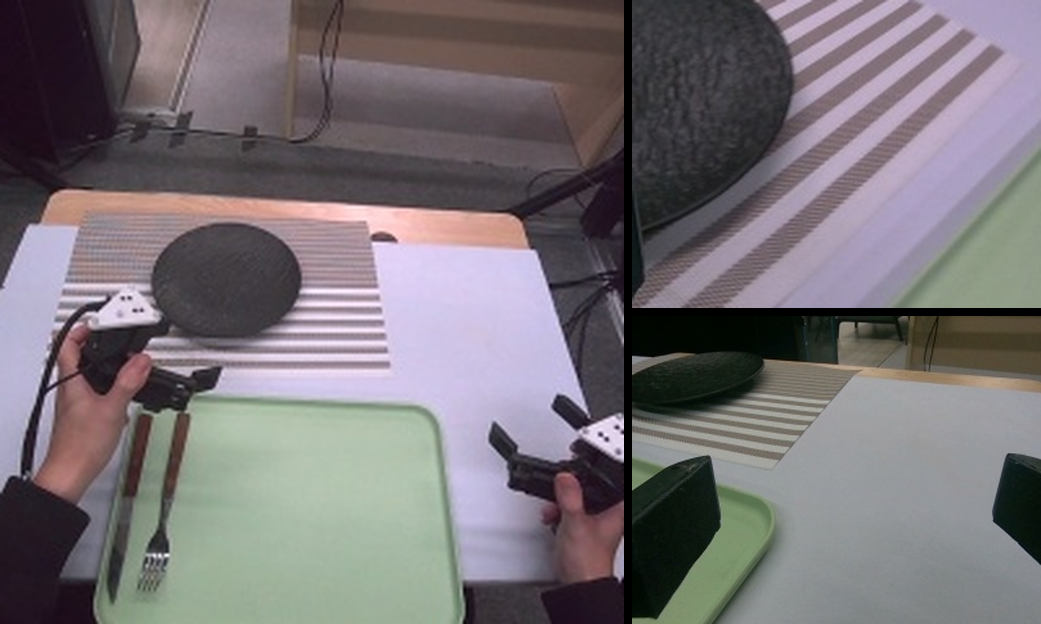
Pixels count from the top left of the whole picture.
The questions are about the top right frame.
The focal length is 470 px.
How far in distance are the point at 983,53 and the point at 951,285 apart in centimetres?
18.2

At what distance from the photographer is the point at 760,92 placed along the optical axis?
0.244 metres

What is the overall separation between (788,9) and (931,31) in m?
0.100

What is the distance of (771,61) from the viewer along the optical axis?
25.6 cm

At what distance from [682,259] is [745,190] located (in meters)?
0.045

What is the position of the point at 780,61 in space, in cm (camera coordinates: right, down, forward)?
(-3.1, -4.9, 25.5)

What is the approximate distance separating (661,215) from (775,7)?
187mm

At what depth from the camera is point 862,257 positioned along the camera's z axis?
0.212 metres

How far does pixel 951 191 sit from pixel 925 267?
0.059 meters

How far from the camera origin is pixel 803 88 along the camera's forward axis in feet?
0.906

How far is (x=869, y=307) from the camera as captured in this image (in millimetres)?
197

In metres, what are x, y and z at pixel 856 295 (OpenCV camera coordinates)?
(0.008, 0.061, 0.199)

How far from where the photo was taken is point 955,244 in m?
0.212

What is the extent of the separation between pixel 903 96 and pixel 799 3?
0.350 feet

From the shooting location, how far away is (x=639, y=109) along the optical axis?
23.7 centimetres

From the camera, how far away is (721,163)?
0.209 metres

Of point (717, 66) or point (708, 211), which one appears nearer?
point (708, 211)

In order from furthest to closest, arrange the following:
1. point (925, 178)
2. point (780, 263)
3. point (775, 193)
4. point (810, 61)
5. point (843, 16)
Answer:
1. point (843, 16)
2. point (810, 61)
3. point (925, 178)
4. point (775, 193)
5. point (780, 263)

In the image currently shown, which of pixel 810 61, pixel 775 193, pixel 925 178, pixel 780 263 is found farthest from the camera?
pixel 810 61

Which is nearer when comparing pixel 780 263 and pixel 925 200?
pixel 780 263

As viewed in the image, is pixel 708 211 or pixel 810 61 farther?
pixel 810 61

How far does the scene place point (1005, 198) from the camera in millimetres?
238

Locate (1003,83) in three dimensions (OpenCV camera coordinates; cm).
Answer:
(10.7, -4.5, 30.8)
